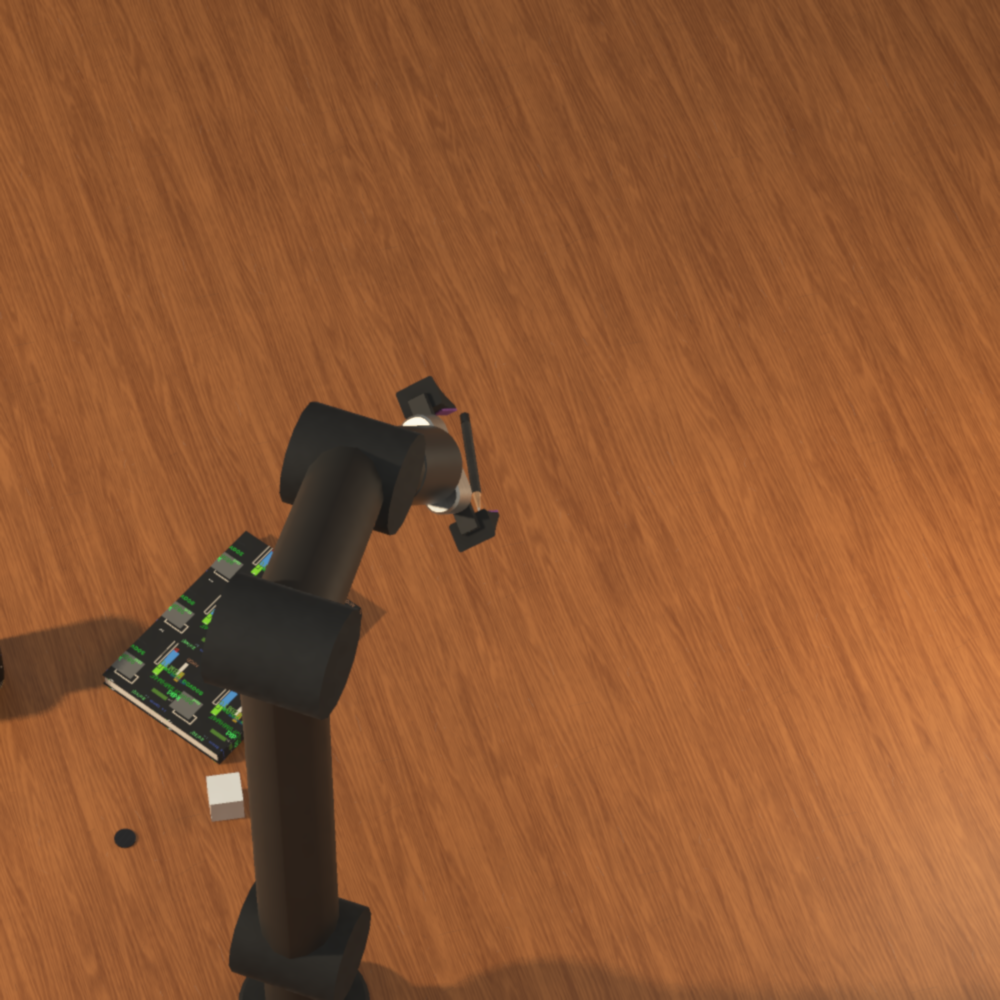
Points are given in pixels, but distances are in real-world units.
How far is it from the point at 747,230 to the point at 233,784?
0.879 m

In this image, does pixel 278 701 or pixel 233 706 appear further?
pixel 233 706

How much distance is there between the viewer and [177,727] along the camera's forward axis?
3.968m

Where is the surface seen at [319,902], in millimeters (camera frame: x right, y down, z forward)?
(-157, 351, 3563)

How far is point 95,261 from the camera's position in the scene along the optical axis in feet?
14.157

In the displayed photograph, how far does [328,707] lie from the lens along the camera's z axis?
3.269 m

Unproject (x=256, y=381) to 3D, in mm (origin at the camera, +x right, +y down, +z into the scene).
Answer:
(-252, -123, 4228)

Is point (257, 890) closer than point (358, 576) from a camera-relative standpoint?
Yes

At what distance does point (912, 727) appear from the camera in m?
3.997

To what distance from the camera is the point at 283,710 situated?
10.786ft

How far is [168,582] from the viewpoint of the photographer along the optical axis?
13.398ft

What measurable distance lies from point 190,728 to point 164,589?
177 mm

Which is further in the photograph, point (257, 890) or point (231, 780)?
point (231, 780)

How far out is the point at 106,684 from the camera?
4.013m

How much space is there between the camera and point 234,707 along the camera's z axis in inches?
156.74

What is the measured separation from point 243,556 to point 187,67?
662 millimetres

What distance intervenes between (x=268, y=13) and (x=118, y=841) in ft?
3.483
